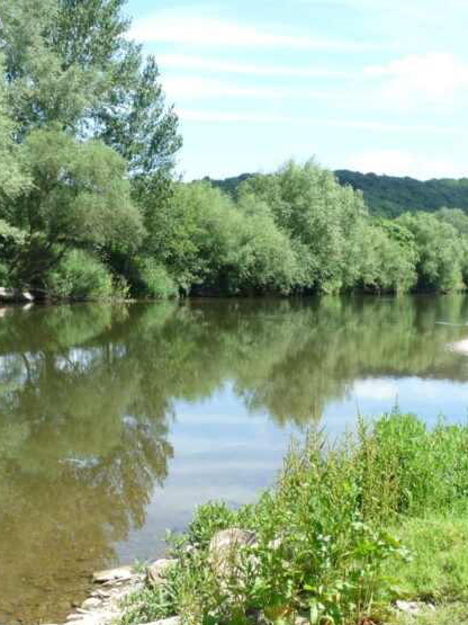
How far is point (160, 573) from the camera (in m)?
6.850
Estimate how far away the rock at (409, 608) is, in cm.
512.5
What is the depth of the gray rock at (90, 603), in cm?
672.7
